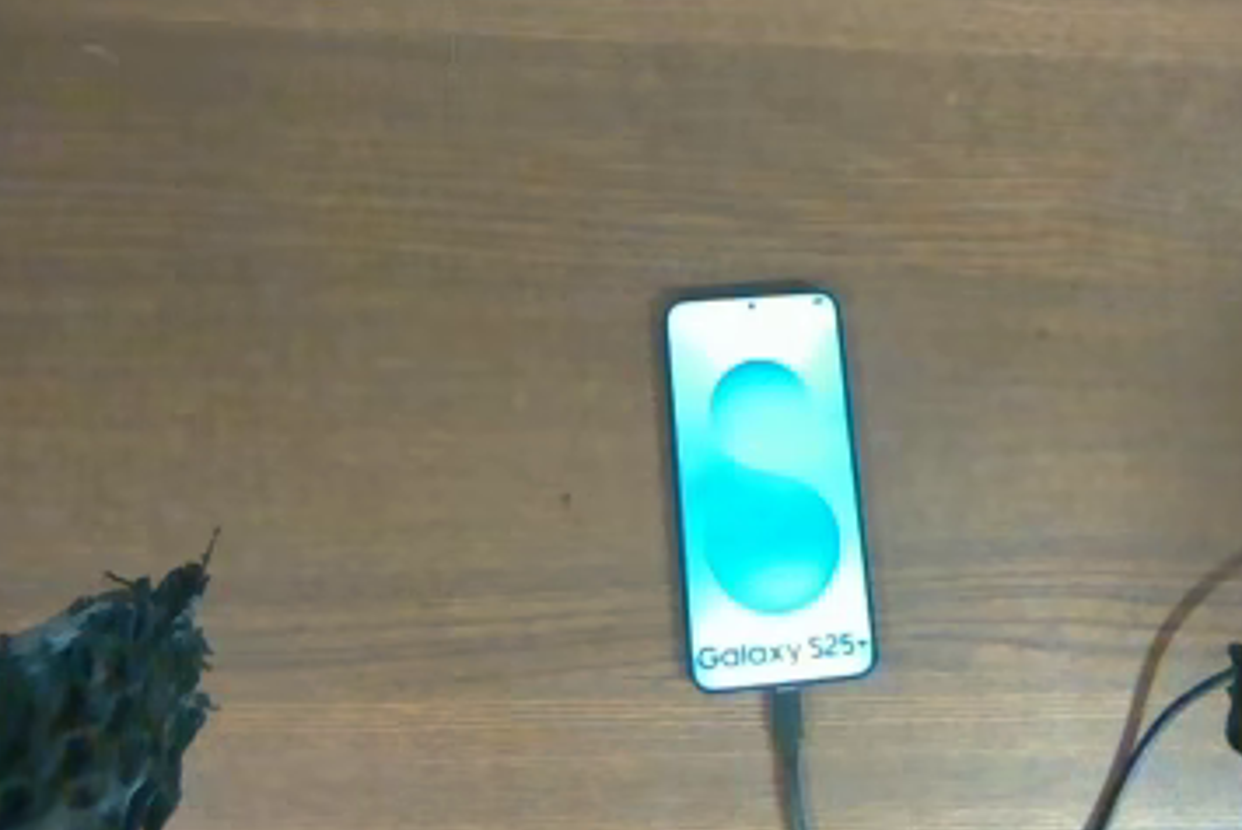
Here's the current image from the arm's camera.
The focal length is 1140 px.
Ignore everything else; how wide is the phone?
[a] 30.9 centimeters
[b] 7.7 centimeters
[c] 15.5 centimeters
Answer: b
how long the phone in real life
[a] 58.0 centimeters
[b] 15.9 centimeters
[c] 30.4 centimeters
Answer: b
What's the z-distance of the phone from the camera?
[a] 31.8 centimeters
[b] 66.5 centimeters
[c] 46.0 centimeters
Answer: c
